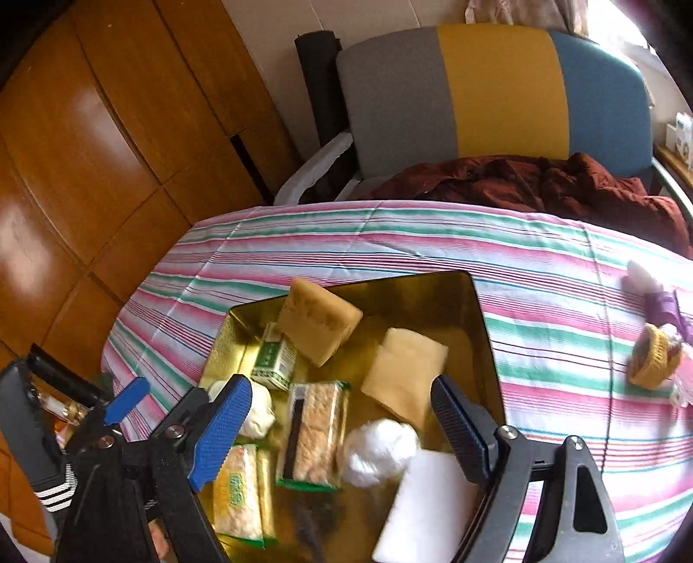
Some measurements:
The depth of the spot at (146, 330) is 46 cm.
The spot at (480, 274) appears at a camera distance of 27 cm.
In this image, the depth of the spot at (506, 451) is roughly 6 cm.
The distance between the lens and the spot at (377, 263) is 34 cm.
By my estimate, the spot at (421, 127) is 70 cm from the camera.
The distance between the camera and the spot at (325, 457) comes out to 19 cm.
